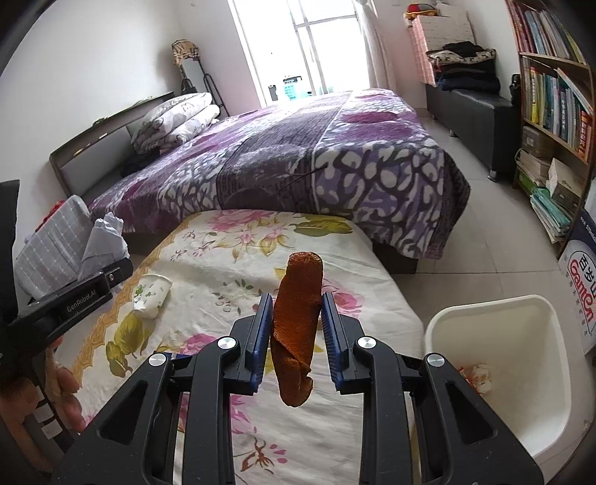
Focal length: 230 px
- pixel x=283, y=112 or the cup at pixel x=151, y=295 in front: The cup at pixel x=151, y=295
- the purple-blanketed bed at pixel x=316, y=148/the table at pixel x=231, y=261 farther from lens: The purple-blanketed bed
- d(the table at pixel x=231, y=261, the cup at pixel x=151, y=295): 16.4 cm
- the white bin at pixel x=484, y=317 z distance from camera: 21.4 cm
